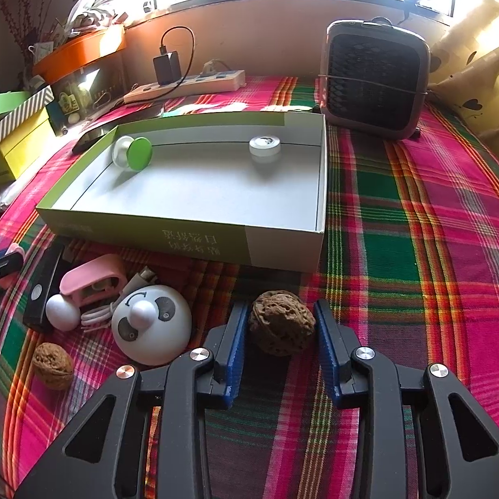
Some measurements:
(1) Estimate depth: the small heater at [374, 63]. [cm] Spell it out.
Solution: Nineteen centimetres
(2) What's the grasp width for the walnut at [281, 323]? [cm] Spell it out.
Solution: Three centimetres
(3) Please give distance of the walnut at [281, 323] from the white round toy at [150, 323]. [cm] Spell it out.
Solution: Six centimetres
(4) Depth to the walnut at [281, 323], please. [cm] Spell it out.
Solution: Ten centimetres
